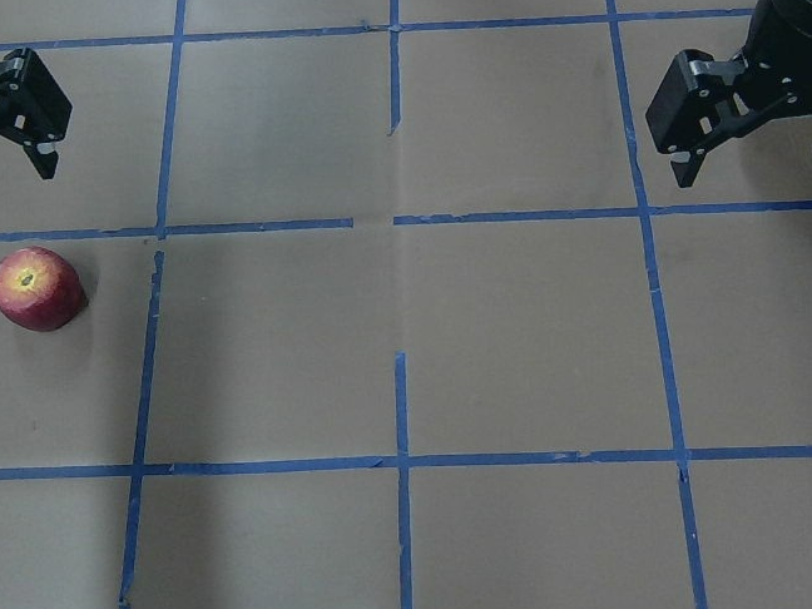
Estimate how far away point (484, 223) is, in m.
0.873
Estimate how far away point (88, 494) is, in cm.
79.2
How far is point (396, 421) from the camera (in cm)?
80.1
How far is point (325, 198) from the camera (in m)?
0.900
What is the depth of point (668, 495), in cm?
76.5
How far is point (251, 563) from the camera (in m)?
0.759
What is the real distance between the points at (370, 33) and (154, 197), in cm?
30.1
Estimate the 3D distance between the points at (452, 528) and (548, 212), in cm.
32.0
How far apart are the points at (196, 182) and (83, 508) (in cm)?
33.5
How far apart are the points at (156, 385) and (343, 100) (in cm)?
35.6
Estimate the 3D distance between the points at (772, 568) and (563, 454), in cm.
19.2
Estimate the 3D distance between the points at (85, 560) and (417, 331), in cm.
35.8
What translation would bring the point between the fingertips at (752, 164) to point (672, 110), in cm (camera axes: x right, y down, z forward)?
-7.5, -2.4, -7.2
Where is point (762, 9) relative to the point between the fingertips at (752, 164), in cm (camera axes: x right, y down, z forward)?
-4.3, -6.9, -11.3
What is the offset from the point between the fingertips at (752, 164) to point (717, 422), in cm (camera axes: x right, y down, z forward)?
6.8, 21.2, 23.3
